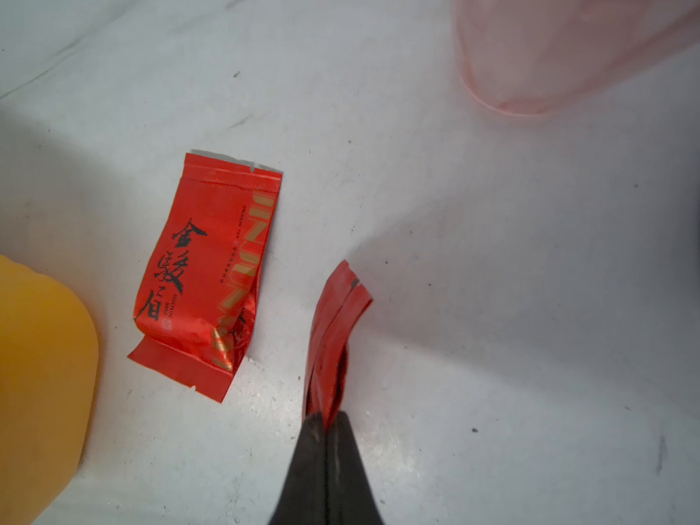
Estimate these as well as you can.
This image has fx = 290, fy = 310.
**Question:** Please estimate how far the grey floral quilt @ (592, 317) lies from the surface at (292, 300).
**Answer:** This image doesn't seem to have a grey floral quilt in it.

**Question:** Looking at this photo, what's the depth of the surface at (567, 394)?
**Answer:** around 0.121 m

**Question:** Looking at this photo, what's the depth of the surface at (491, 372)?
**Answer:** around 0.125 m

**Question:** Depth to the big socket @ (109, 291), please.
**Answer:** I can't see the big socket here.

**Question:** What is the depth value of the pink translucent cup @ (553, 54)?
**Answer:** around 0.114 m

